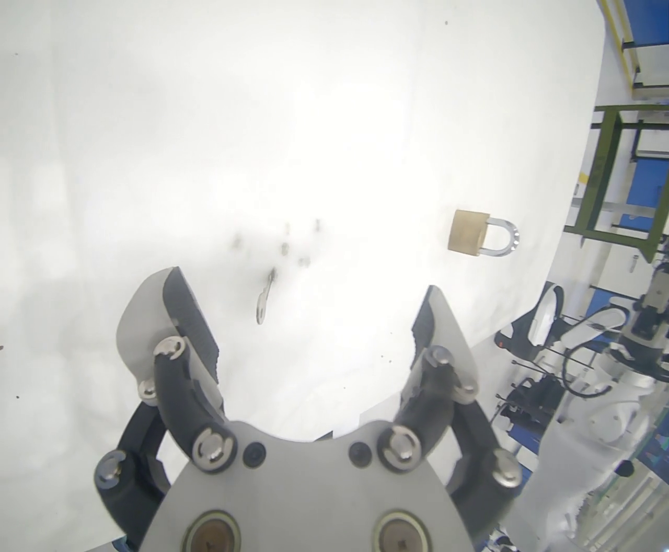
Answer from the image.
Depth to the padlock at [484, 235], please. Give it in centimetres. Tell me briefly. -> Around 25 cm.
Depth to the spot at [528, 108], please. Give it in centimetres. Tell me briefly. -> I'd estimate 28 cm.
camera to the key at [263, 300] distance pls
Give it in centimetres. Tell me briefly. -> 17 cm.
